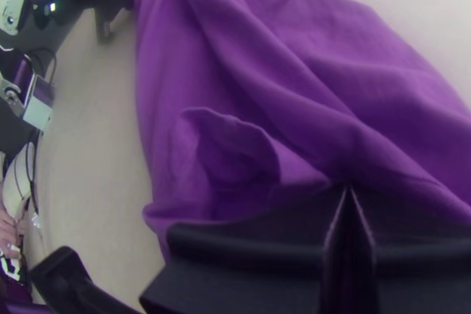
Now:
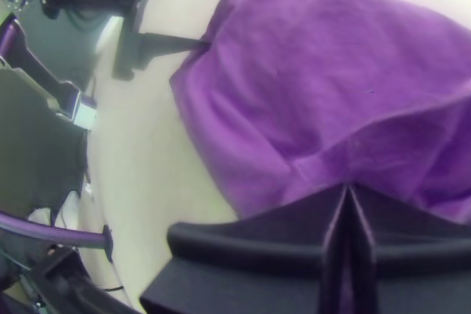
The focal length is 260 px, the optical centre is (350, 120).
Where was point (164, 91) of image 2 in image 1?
[146, 200]
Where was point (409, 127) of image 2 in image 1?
moved
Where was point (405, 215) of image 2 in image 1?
on the gripper
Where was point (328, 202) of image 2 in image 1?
on the gripper
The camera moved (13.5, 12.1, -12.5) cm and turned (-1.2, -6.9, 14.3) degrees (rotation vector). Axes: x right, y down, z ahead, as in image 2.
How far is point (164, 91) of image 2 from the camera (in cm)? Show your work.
Same point in image 1: (146, 200)
Lens distortion: too large to triangulate
Depth: about 27.4 cm
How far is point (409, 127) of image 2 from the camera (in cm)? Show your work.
Same point in image 1: it moved, so can't triangulate
Depth: about 10.9 cm
